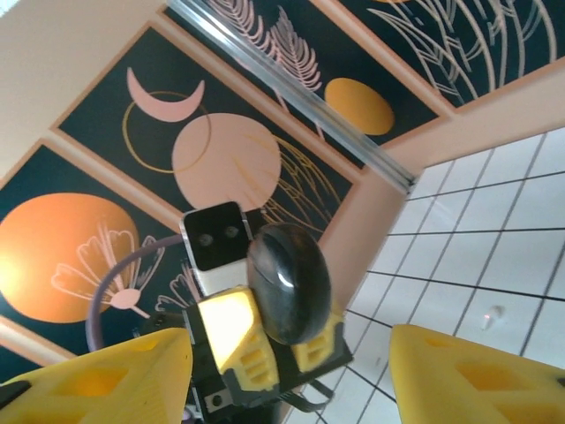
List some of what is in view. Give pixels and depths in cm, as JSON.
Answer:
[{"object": "small white earbud", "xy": [492, 314], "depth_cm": 46.2}, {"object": "case", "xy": [290, 282], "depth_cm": 12.7}]

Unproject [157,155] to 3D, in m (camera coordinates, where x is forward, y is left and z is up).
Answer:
(0.770, 0.276, 0.134)

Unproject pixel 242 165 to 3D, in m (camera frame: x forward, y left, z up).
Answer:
(0.825, 0.094, 0.118)

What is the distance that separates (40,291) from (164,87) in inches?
19.69

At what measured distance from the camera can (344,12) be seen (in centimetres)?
60.8

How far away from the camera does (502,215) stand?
551 millimetres

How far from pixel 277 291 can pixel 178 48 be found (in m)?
0.82

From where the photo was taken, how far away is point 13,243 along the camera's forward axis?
67.8cm

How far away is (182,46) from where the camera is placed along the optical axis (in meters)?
0.81

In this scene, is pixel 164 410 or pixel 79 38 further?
pixel 79 38

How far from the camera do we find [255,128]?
2.761 ft

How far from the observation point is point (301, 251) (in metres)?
0.13

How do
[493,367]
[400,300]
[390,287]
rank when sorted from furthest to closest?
[390,287], [400,300], [493,367]

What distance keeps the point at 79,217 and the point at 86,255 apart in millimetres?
80

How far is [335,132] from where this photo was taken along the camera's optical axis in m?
0.89

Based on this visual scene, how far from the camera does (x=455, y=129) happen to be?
699 millimetres

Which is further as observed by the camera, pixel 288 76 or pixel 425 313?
pixel 288 76

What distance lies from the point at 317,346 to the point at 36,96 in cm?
81.8
